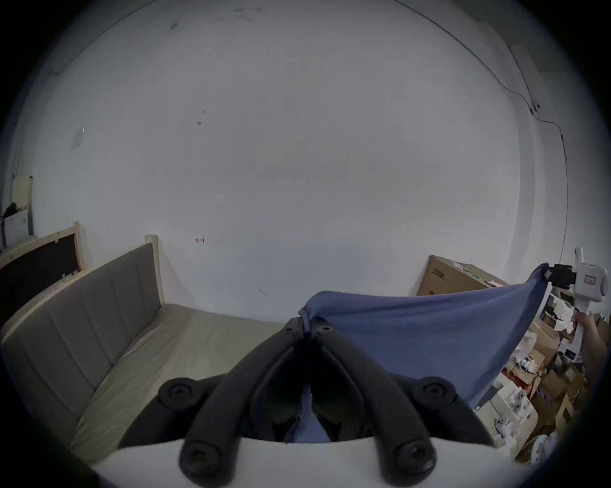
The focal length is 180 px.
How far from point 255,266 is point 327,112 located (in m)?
0.784

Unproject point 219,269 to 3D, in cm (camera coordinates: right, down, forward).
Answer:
(-41.8, 11.8, 80.8)

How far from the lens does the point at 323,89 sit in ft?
2.035

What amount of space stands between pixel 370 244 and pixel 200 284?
88.8cm

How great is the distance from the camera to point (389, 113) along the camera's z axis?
0.671 m

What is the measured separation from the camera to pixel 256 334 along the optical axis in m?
0.781

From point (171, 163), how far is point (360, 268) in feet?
3.502

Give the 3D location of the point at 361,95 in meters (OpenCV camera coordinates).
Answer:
(0.265, -0.710, 0.636)

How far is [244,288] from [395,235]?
31.89 inches

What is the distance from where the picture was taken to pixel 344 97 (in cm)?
63.8

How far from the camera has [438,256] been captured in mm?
923

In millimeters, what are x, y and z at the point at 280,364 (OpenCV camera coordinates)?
(-11, 52, 67)

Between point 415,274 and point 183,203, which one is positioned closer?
point 183,203

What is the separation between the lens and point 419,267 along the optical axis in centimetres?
93.5

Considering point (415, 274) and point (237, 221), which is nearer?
point (237, 221)

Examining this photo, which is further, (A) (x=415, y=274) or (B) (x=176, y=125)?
(A) (x=415, y=274)

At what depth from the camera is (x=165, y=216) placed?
0.705 m

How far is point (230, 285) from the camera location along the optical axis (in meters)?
0.835

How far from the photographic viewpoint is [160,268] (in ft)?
2.522

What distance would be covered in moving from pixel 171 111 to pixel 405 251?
1430 mm

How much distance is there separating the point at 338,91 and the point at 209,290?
1157 millimetres
